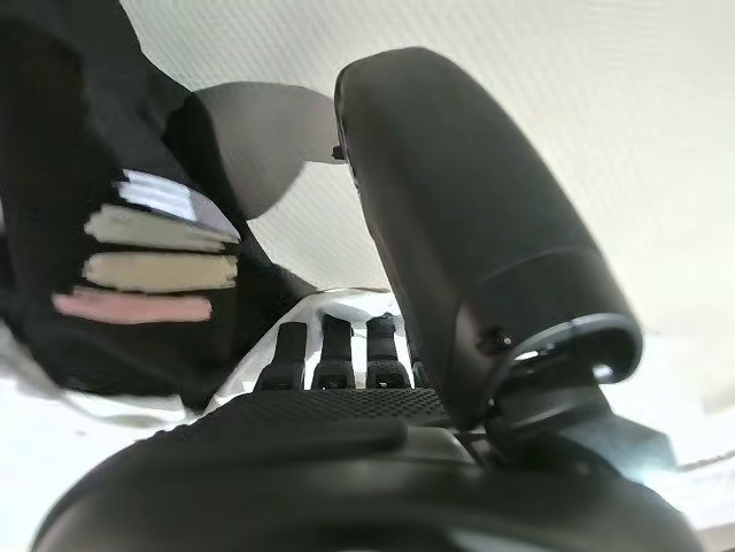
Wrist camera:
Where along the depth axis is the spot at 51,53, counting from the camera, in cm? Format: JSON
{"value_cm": 10.8}
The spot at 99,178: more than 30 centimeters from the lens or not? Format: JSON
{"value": false}
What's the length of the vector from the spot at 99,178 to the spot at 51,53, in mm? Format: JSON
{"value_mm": 39}
